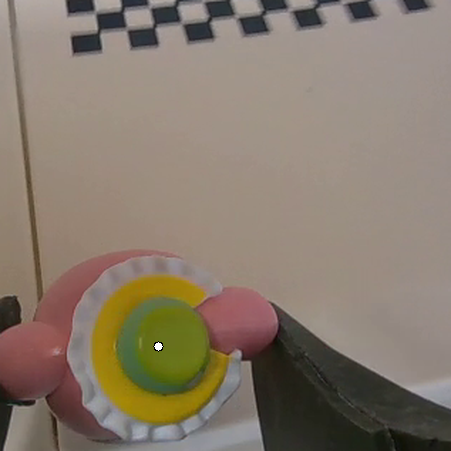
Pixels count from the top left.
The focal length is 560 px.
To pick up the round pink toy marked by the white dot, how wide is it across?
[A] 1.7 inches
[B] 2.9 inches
[A] 1.7 inches
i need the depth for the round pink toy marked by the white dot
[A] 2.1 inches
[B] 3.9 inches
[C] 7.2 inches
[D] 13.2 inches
[B] 3.9 inches
